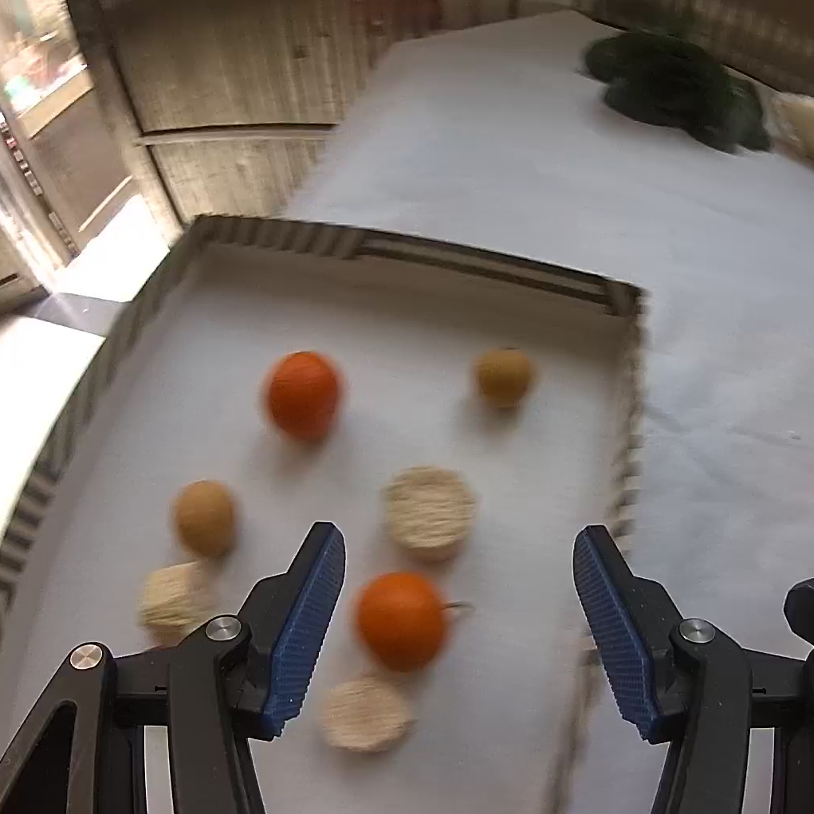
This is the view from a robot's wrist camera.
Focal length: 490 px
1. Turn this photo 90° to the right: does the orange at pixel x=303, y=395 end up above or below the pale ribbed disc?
Above
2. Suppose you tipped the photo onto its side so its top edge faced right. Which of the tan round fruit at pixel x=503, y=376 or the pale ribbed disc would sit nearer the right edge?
The tan round fruit
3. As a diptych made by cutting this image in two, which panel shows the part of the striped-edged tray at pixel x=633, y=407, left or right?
Right
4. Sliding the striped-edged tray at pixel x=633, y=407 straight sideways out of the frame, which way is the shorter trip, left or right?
Right
